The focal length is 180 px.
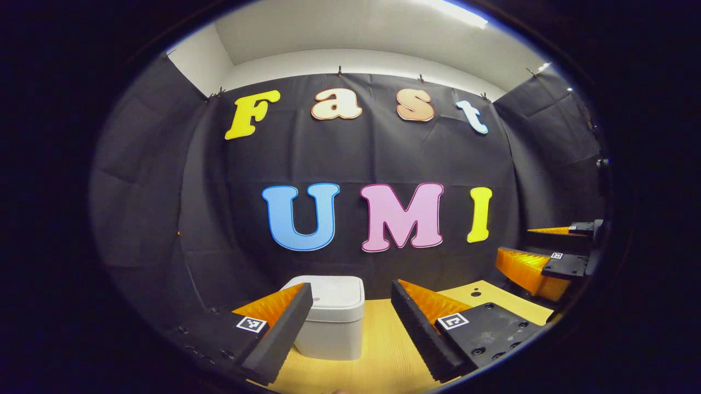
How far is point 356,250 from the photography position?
716mm

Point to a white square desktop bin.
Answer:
(333,317)

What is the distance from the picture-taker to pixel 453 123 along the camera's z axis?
2.272 feet

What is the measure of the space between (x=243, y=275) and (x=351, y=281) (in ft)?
2.160

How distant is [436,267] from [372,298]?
1.171 ft

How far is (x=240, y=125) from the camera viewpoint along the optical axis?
0.686 meters

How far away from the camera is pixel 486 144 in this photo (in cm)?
67.7

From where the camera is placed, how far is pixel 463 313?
0.203 feet

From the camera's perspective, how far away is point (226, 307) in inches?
24.94

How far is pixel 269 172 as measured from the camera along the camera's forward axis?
2.275 feet

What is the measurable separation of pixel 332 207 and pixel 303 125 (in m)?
0.440

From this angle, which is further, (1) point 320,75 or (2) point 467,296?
(1) point 320,75

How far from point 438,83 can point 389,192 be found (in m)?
0.840

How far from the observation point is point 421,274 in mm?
724

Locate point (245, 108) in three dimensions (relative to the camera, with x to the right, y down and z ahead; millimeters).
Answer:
(-579, -591, 689)

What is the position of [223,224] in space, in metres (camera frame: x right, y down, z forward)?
(-0.637, 0.117, 0.703)
